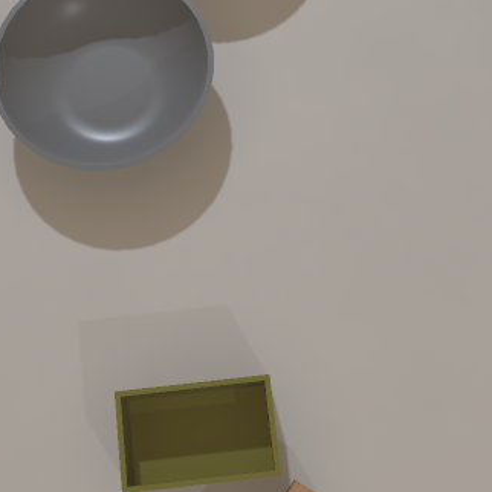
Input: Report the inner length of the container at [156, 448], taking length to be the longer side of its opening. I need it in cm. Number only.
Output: 6.7
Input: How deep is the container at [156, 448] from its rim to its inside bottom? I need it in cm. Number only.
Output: 2.5
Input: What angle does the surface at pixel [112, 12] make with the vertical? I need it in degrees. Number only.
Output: 51
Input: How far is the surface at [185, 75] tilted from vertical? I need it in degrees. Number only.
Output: 49
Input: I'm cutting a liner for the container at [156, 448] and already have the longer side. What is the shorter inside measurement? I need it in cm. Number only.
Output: 4.1
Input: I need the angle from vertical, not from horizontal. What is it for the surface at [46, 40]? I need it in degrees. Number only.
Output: 49
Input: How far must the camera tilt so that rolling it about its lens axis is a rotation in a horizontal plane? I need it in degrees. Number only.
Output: 14
